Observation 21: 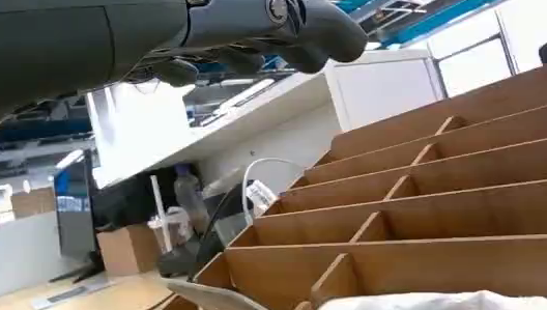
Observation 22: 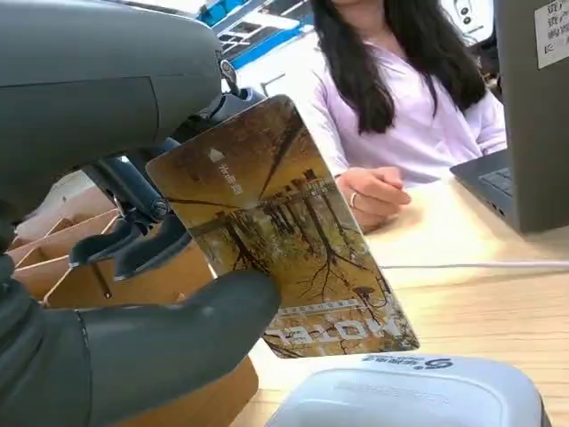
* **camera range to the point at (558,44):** 16.1 cm
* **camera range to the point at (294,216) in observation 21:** 23.0 cm
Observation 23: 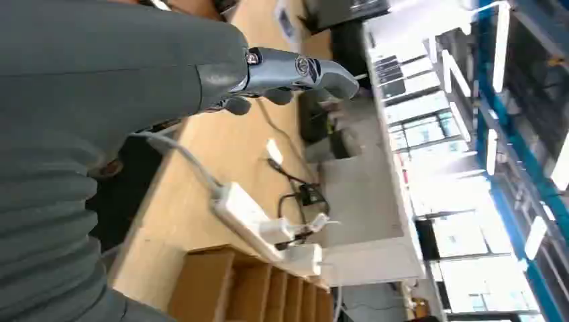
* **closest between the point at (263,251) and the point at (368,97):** the point at (263,251)
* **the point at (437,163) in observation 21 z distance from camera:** 18.7 cm
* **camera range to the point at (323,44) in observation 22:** 69.3 cm
